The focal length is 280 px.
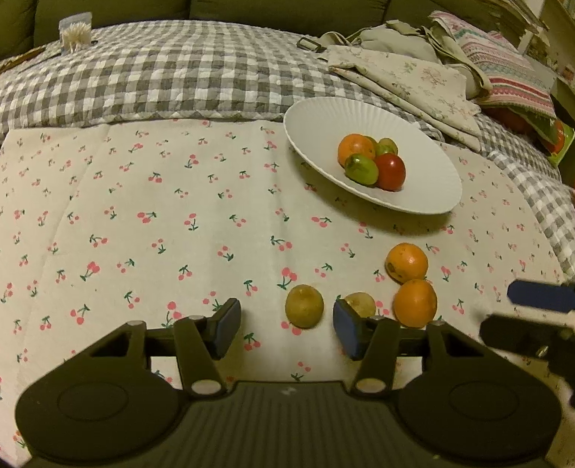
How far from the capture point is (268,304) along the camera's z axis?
7.26 inches

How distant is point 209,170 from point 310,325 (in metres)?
0.173

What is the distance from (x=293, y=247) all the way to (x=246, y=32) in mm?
588

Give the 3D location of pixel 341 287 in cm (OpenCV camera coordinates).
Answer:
(4.0, 4.0, 20.4)

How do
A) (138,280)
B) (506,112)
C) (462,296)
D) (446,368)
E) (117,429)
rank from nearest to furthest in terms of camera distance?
(117,429) → (446,368) → (138,280) → (462,296) → (506,112)

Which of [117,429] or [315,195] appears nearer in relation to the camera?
[117,429]

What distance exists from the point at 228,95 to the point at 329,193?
0.575 feet

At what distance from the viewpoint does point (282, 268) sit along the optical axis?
0.205m

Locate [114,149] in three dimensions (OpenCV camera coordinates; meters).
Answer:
(-0.193, -0.095, 0.258)

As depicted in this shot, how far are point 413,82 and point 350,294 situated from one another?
0.479 meters

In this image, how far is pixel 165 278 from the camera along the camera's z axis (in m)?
0.182

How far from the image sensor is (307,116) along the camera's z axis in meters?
0.302

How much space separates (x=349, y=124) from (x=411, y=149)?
0.088 metres

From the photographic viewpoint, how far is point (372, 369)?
6.9 cm

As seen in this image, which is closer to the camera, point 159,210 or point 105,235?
point 105,235

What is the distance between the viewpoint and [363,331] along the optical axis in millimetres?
99

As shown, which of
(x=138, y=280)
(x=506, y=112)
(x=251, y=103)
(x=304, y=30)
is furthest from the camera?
(x=304, y=30)

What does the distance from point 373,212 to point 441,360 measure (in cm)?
21.5

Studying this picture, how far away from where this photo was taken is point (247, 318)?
0.175 meters

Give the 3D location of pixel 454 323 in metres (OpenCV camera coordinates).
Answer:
(0.142, 0.075, 0.198)

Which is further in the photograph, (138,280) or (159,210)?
(159,210)

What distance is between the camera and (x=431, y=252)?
0.246 m

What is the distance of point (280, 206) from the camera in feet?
0.796
